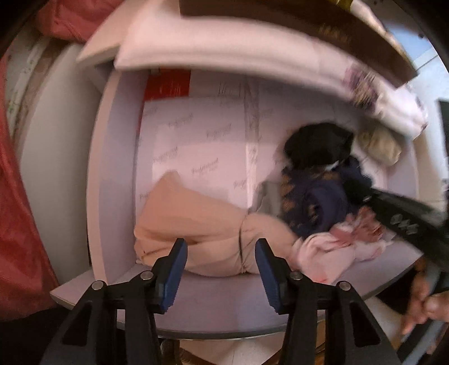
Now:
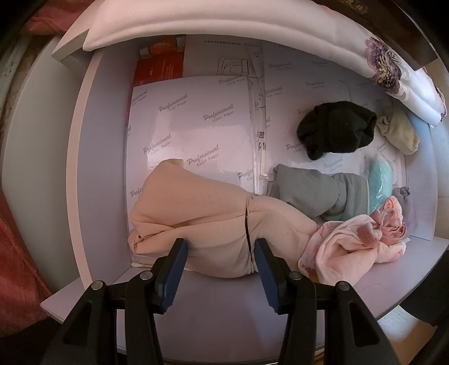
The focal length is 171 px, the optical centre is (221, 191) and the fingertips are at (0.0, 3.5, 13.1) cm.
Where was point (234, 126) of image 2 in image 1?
[231, 143]
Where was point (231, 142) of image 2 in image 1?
[229, 157]
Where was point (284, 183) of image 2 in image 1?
[273, 197]
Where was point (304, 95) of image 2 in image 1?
[292, 115]
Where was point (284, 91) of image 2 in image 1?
[275, 112]
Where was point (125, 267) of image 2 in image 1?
[129, 264]
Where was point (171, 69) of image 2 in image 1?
[178, 89]
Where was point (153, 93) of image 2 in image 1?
[162, 110]
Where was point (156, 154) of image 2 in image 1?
[163, 164]
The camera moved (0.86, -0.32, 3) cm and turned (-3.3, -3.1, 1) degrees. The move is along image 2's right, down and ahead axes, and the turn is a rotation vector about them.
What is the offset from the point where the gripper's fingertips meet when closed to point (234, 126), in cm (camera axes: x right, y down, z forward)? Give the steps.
Match in image 1: (231, 143)
Lens distortion: small
Corrected for the turn = (231, 143) rotated by (3.3, 3.1, -1) degrees = (240, 132)
Shift in x = 240 - 234 = 6 px, too small to triangulate
Estimated depth ≈ 15.2 cm
Right of the camera ≈ 1.2 cm
Down from the camera ≈ -6.1 cm
Offset = (right, down, depth) - fingertips = (1.2, -6.1, 15.2) - (0.0, 3.5, 13.1) = (1.2, -9.6, 2.1) cm
Between the fingers? no
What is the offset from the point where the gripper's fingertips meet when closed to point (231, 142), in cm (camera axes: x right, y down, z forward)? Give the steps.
Match in image 1: (229, 157)
Lens distortion: small
Corrected for the turn = (229, 157) rotated by (3.3, 3.1, -1) degrees = (238, 146)
Shift in x = 238 - 231 = 7 px, too small to triangulate
Estimated depth ≈ 15.3 cm
Right of the camera = (x - centre x) · depth / focal length = (231 - 221) · 15.3 / 171 = 0.9 cm
Down from the camera = (y - centre y) · depth / focal length = (142 - 191) · 15.3 / 171 = -4.4 cm
Offset = (right, down, depth) - fingertips = (0.9, -4.4, 15.3) - (0.0, 3.5, 13.1) = (0.9, -7.9, 2.2) cm
Between the fingers? no
